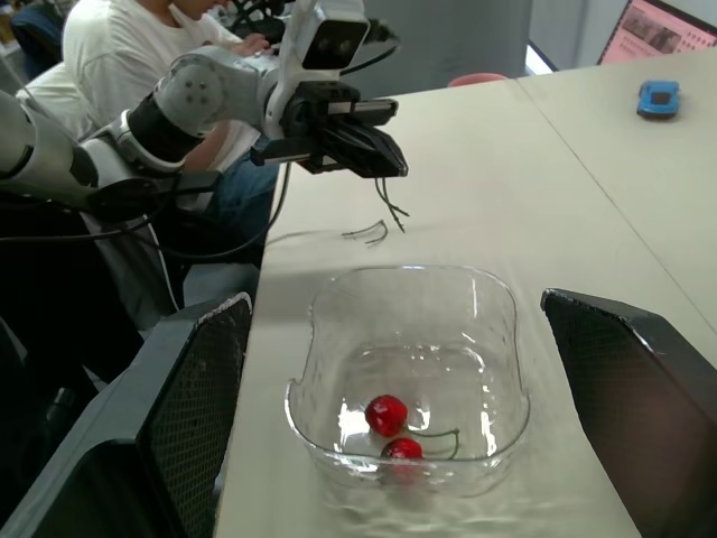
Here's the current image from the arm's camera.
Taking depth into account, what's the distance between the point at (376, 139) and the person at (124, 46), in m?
Approx. 0.792 metres
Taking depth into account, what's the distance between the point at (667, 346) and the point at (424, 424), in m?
Approx. 0.281 metres
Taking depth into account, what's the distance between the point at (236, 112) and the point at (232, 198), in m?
Approx. 0.648 metres
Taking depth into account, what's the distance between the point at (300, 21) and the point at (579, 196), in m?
Approx. 0.360 metres
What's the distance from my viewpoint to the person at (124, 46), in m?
Approx. 0.851 metres
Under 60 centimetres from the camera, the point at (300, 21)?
Yes
